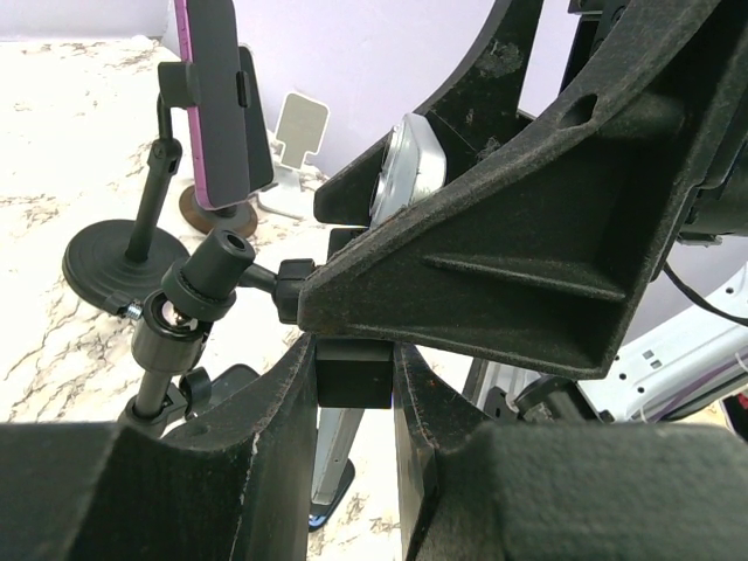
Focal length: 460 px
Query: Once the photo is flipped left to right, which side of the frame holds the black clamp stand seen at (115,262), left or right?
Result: right
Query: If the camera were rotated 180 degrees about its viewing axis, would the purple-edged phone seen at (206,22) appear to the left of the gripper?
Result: no
